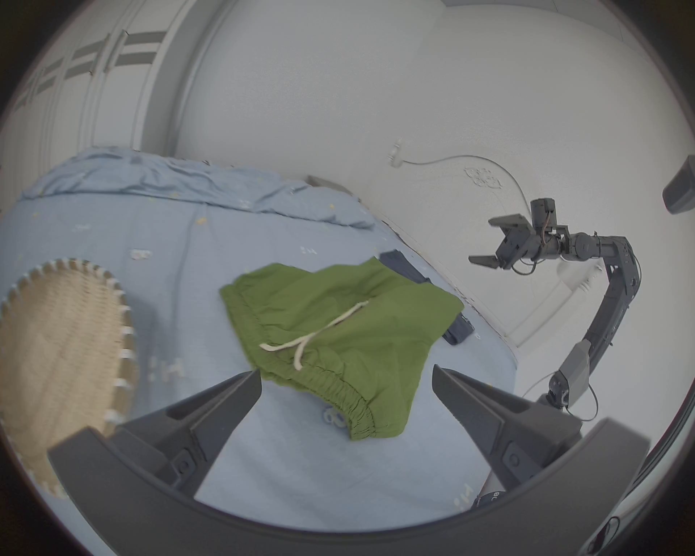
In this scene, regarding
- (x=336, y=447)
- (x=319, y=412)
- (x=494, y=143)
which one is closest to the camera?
(x=336, y=447)

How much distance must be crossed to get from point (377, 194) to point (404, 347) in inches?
49.50

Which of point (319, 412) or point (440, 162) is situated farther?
point (440, 162)

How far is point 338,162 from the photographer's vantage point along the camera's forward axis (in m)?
1.598

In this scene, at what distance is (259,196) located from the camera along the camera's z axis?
0.578 m

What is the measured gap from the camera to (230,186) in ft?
1.713

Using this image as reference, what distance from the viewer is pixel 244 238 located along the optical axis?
42.9 cm

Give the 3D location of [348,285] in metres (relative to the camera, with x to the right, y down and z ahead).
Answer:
(0.001, 0.012, 0.362)

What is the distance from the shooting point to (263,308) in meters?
0.269

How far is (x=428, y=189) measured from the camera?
1.015m

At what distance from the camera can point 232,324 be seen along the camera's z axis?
236mm

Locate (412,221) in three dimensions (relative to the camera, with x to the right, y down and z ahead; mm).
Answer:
(402, -355, 1110)

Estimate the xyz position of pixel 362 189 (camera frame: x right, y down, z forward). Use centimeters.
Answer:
(12.5, -78.1, 156.1)

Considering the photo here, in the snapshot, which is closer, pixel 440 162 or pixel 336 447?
pixel 336 447

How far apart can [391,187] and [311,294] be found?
1221 mm

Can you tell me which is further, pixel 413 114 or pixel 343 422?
pixel 413 114

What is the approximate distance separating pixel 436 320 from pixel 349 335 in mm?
241

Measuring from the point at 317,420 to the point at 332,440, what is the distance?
3.2 centimetres

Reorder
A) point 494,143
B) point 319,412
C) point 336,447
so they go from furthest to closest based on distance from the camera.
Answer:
point 494,143
point 319,412
point 336,447

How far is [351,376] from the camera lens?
202 mm

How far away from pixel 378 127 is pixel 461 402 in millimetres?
1881

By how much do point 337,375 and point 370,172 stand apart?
1640mm

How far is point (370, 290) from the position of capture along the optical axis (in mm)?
459
